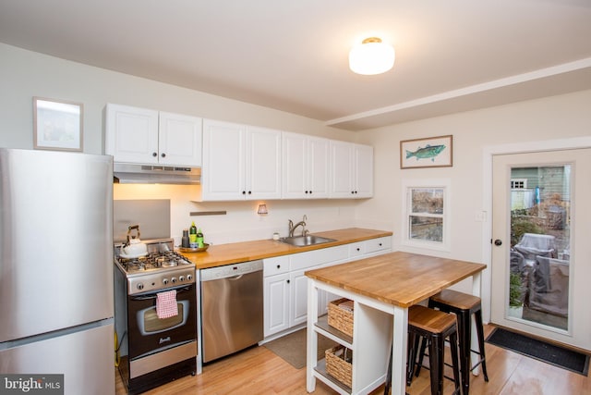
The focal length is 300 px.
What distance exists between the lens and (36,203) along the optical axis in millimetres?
1712

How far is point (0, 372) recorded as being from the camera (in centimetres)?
166

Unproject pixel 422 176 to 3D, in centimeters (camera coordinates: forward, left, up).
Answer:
(395, -169, 28)

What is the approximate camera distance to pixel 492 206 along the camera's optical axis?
3.35 m

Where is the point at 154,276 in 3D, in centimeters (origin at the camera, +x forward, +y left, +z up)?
(216, 102, -57)

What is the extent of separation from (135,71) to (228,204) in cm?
153

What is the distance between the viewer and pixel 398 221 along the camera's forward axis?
4.20 metres

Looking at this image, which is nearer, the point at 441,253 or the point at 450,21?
the point at 450,21

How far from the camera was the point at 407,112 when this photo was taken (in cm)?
356

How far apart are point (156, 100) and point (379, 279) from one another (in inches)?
99.0

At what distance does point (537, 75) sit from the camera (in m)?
2.46

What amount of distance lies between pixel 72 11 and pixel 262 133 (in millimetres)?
1792

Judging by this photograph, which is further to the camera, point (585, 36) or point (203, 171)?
point (203, 171)

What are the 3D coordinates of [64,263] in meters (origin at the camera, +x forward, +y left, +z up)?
(1.79, 1.39, -0.39)

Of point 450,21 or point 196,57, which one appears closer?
point 450,21

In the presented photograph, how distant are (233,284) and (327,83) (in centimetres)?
202

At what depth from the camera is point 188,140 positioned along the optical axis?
269cm

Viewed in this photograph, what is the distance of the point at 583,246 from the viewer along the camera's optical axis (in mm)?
2816

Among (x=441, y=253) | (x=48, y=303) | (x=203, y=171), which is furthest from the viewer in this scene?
(x=441, y=253)

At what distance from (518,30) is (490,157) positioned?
176cm

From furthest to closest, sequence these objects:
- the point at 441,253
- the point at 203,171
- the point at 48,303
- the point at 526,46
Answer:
the point at 441,253 > the point at 203,171 > the point at 526,46 > the point at 48,303

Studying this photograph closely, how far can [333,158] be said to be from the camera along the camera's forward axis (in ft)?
13.0

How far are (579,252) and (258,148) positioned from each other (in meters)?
3.29
